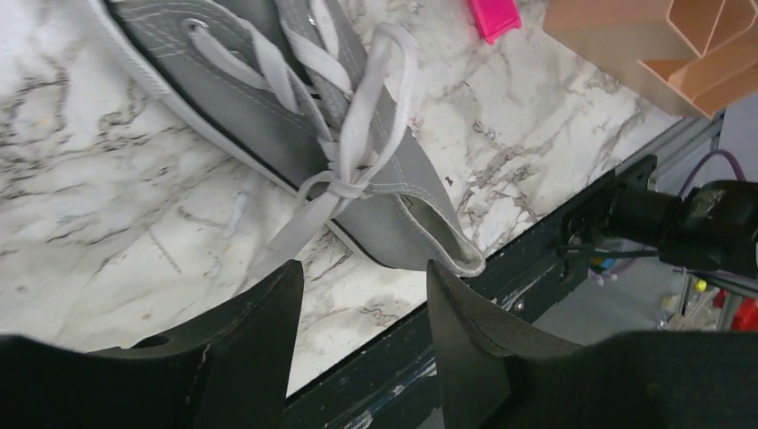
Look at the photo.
The tan compartmented crate at (675, 46) stays put; if you carried the grey sneaker at (259, 67) there, would you move it right or left across the image?
Answer:
Right.
Picture the gripper moving 10 centimeters forward the way it points: would its fingertips end up past the grey sneaker at (259, 67)?
Answer:
Yes.
Is the tan compartmented crate at (675, 46) a place that the grey sneaker at (259, 67) reaches by moving closer to the camera or farther from the camera?
Answer:
Farther.
